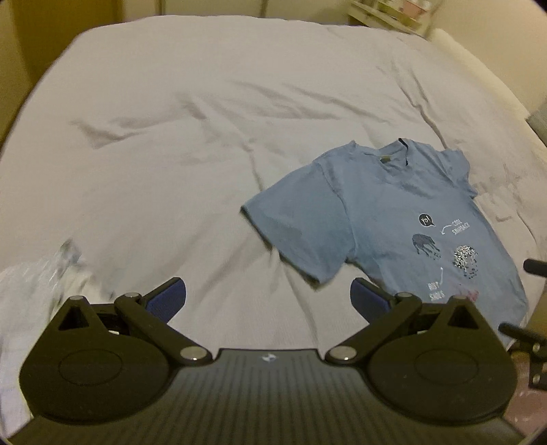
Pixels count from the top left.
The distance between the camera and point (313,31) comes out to 0.82 metres.
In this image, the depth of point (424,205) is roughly 0.47 metres.
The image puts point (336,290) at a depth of 0.33 metres.
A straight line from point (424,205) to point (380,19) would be 1.61 metres long.
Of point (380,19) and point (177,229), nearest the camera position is point (177,229).
